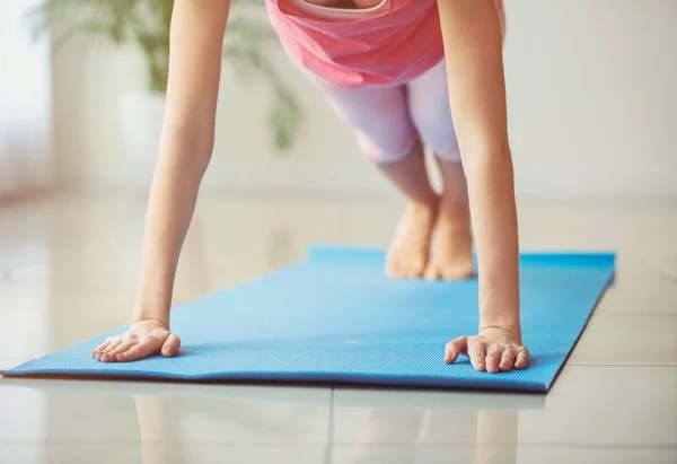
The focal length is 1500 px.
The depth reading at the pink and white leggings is 2.91 m.
